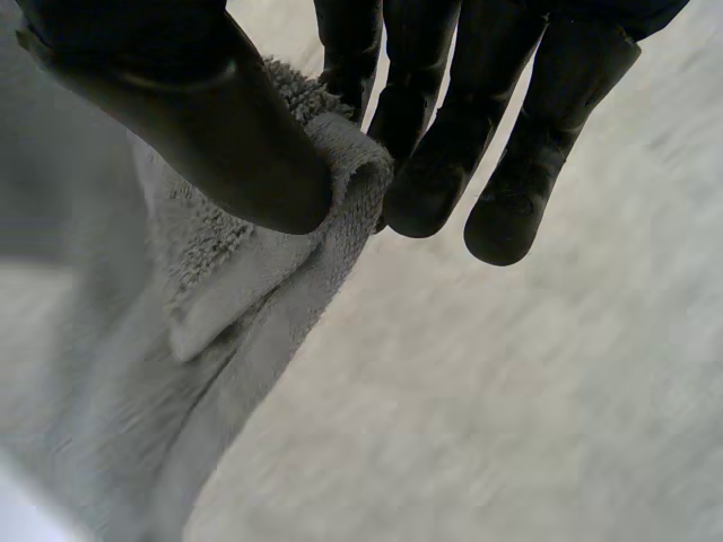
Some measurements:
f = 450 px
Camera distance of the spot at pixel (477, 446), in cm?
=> Somewhere near 53.3 cm.
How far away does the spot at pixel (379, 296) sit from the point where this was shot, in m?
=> 0.521 m.
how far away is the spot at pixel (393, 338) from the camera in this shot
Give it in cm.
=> That's 52.5 cm.
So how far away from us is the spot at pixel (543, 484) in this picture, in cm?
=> Close to 53.3 cm.
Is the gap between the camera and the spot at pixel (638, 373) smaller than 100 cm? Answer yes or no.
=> yes
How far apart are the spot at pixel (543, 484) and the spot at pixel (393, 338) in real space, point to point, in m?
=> 0.256 m or so.
